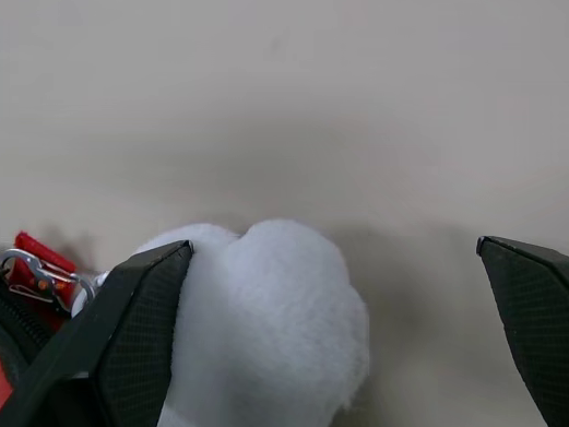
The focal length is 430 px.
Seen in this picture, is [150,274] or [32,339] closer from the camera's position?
[150,274]

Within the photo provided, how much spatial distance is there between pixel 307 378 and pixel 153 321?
34 millimetres

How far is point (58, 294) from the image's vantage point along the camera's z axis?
12.7cm

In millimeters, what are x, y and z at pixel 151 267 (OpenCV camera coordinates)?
(-24, 10, 78)

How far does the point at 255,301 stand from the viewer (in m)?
0.09

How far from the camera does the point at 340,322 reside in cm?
9.5

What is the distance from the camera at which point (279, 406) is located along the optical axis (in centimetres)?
8.0

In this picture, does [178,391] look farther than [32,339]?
No

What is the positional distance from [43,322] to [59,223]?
42 millimetres

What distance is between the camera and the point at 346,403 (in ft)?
0.31

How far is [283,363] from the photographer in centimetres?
8.5

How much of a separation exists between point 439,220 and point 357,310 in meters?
0.05

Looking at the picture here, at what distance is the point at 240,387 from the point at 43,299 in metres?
0.08

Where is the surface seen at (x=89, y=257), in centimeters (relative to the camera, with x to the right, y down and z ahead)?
(-6.5, 1.5, 14.4)

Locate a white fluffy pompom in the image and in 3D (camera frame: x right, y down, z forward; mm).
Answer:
(267, 329), at (-4, 24, 88)

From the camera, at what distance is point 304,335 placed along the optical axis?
0.297 feet

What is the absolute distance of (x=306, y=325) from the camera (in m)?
0.09
